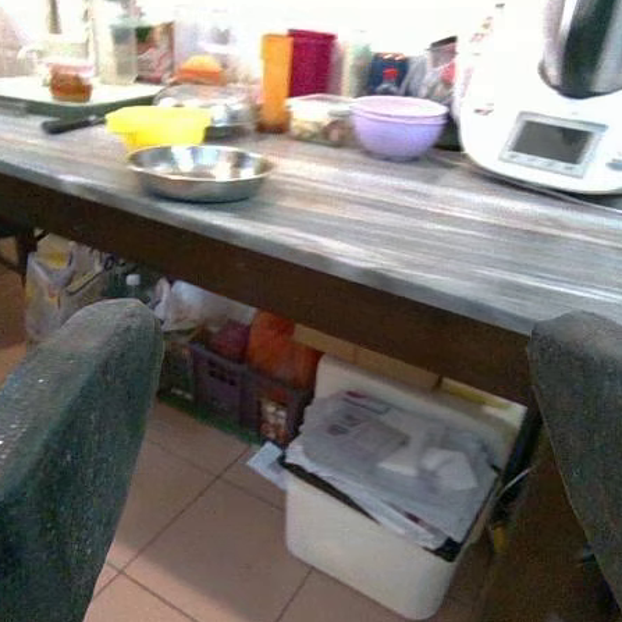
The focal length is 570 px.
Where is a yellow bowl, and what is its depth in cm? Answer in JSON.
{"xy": [144, 124], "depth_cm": 65.7}
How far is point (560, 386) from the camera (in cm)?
9.3
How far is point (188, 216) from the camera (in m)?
0.551
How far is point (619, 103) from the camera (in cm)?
73.4
